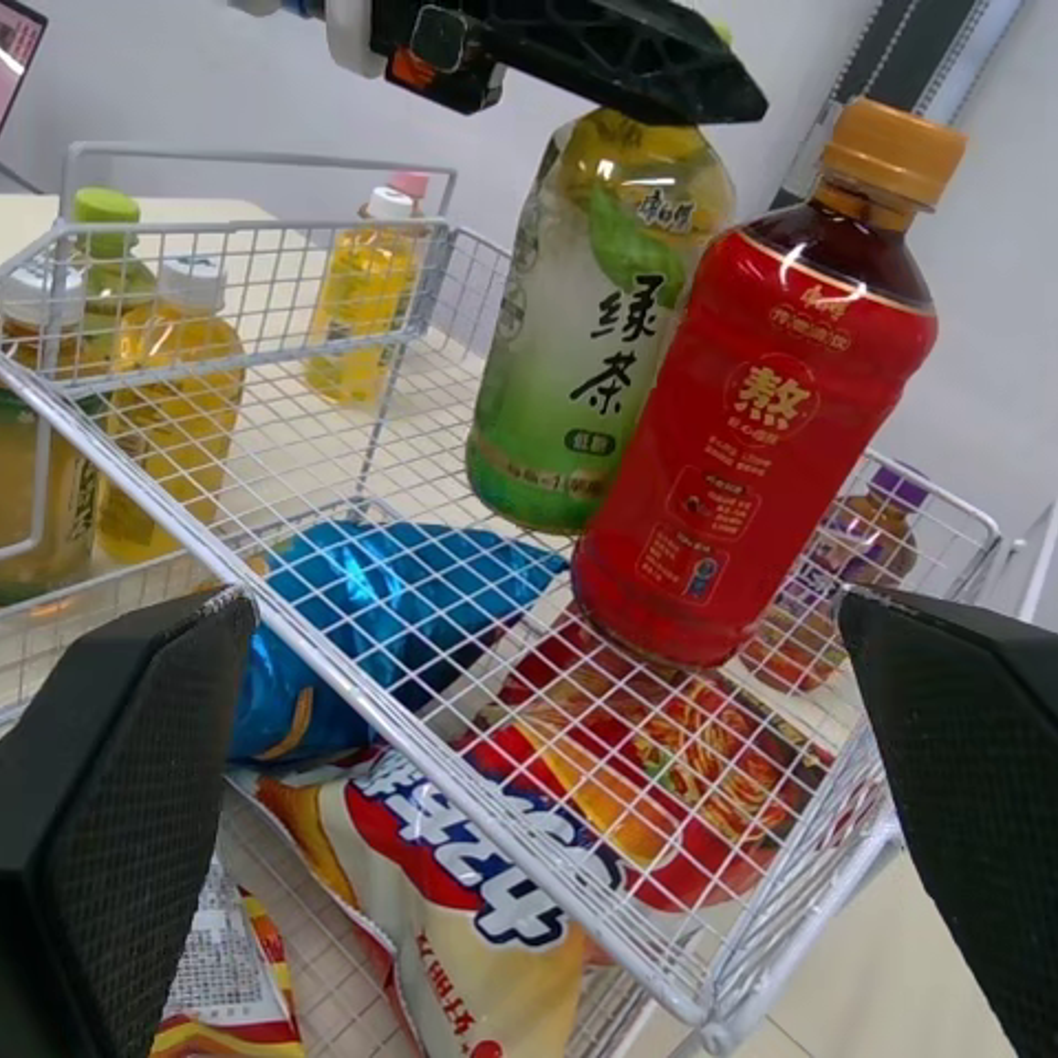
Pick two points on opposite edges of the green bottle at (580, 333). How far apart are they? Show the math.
Actual span ≈ 12.1 cm
Edge pixels: (509, 520), (660, 129)
Span in pixels = sqrt((660 - 509)^2 + (520 - 129)^2) = 419 px
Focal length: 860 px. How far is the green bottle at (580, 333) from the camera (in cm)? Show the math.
Distance = focal length * actual span / span in pixels = 860 * 12.1 / 419 = 24.8 cm
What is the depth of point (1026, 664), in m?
0.073
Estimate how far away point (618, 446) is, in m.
0.260
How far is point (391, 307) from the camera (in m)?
0.584
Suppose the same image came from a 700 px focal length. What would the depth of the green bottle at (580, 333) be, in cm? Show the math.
Distance = focal length * actual span / span in pixels = 700 * 12.1 / 419 = 20.2 cm
